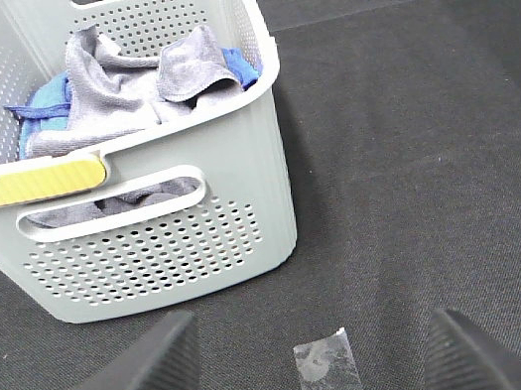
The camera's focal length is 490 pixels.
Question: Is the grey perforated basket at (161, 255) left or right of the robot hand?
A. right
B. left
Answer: B

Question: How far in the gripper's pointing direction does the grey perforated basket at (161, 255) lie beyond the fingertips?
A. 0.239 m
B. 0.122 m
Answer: A

